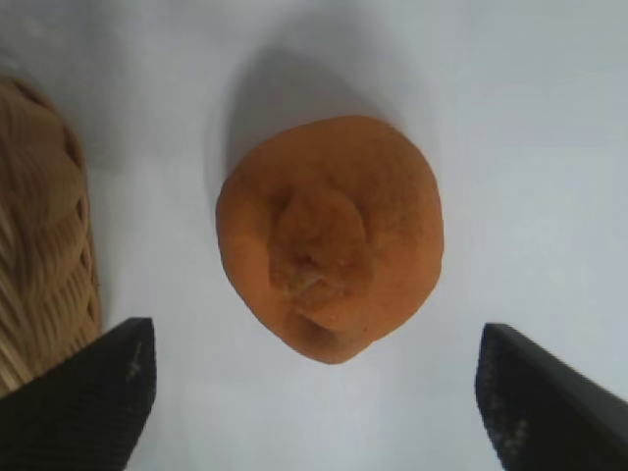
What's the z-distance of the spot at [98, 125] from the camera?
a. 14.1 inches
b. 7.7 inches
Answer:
b. 7.7 inches
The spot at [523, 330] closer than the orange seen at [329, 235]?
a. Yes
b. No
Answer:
b. No
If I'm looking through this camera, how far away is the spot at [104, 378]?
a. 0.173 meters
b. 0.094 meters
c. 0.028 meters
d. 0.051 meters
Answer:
b. 0.094 meters
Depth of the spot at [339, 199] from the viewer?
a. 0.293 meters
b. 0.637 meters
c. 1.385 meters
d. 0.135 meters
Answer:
d. 0.135 meters
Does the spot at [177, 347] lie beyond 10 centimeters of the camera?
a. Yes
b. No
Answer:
a. Yes
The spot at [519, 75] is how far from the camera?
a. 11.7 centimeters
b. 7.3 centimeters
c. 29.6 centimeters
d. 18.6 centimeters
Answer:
d. 18.6 centimeters
